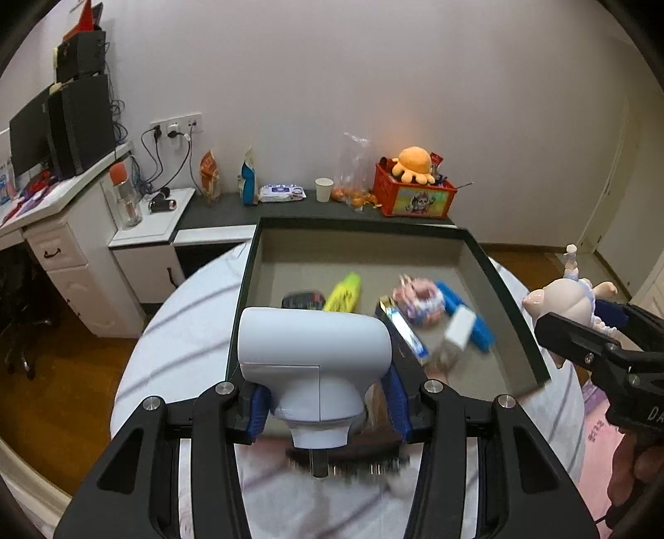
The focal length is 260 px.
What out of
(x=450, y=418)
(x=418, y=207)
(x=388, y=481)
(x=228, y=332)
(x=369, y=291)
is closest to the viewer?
(x=450, y=418)

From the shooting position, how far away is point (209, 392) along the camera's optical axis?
0.241ft

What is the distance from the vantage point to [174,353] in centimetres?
21.2

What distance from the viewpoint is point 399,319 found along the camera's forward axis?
0.791ft

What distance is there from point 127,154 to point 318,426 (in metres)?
1.27

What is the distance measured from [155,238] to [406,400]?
3.123 ft

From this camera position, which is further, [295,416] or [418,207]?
[418,207]

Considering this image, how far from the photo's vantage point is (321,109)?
892 millimetres

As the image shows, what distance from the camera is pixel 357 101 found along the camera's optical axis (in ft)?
2.91

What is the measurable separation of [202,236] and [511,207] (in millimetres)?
1846

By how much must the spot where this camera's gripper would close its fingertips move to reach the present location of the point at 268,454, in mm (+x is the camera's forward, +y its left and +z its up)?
(31, 45, -109)

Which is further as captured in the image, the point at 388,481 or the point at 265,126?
the point at 265,126

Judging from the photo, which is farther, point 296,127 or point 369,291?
point 296,127

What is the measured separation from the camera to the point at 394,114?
36.90 inches

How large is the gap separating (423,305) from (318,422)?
0.20 meters

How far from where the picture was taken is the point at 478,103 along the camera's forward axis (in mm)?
896

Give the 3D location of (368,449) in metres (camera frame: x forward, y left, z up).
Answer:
(0.158, -0.032, -0.134)

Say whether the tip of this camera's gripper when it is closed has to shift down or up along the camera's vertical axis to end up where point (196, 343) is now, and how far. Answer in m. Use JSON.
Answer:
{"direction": "down", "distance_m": 0.035}

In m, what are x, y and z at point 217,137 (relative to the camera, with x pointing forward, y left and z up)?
(0.898, 0.458, 0.570)

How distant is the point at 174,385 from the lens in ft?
0.62

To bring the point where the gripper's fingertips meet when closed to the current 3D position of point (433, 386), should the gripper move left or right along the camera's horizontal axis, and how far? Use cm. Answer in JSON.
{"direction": "right", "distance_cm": 3.7}

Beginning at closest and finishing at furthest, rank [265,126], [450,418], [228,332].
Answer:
[450,418] → [228,332] → [265,126]

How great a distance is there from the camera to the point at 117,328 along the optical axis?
2.757ft

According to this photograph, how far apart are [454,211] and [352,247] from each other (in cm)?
131.2

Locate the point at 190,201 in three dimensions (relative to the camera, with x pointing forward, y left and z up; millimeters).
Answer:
(999, 608, 319)

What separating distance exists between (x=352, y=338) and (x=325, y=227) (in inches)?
9.11

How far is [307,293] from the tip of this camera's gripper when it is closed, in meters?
0.14
